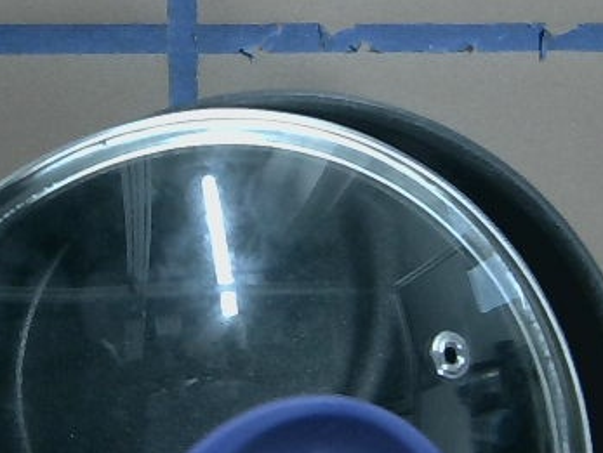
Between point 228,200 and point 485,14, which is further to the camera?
point 485,14

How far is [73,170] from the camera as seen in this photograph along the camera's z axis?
20.8 cm

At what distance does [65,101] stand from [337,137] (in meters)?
0.098

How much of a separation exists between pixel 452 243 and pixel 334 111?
4.9cm

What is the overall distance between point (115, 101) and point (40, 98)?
24mm

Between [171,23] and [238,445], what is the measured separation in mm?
159

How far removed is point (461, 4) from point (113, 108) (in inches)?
4.92

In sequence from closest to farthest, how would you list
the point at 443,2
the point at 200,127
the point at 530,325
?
the point at 200,127
the point at 530,325
the point at 443,2

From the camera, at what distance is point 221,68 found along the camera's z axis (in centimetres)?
26.7

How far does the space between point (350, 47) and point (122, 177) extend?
0.334 feet

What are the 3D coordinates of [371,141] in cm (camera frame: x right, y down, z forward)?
(1.9, -2.3, 22.1)

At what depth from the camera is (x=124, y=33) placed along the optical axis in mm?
261

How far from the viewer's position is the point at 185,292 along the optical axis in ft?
0.751

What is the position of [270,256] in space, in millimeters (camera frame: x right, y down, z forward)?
(-9, 8, 230)

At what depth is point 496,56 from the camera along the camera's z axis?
28.4 centimetres

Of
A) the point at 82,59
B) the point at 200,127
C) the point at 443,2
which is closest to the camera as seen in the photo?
the point at 200,127

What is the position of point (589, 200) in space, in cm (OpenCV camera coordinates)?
(10.1, -1.0, 29.3)

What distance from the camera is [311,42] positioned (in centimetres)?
27.2

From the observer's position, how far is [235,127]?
0.211 meters

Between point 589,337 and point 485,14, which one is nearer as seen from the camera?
point 589,337

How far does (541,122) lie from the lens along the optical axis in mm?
289

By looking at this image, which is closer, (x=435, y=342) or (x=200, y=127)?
(x=200, y=127)

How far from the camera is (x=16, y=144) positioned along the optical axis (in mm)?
256
